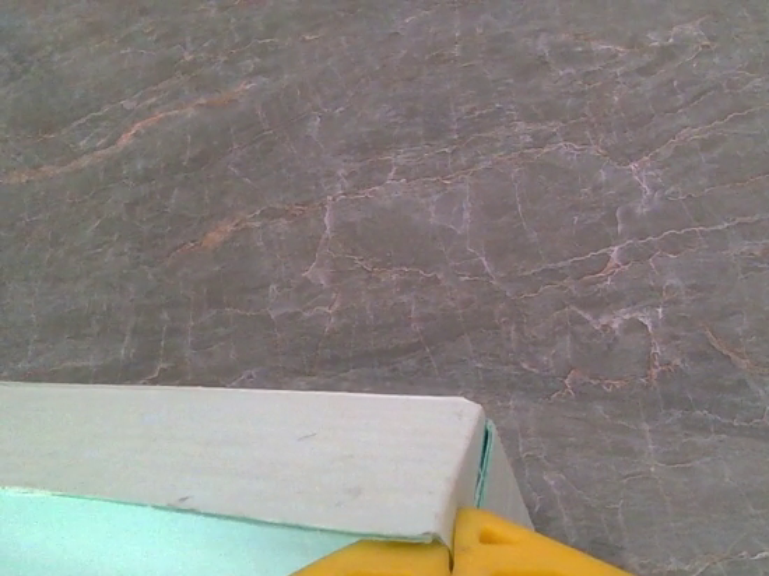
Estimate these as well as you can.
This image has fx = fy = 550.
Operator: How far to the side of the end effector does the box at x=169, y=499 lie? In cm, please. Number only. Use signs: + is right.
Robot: -4.7
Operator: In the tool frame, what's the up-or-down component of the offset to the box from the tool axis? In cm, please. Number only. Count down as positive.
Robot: -0.9
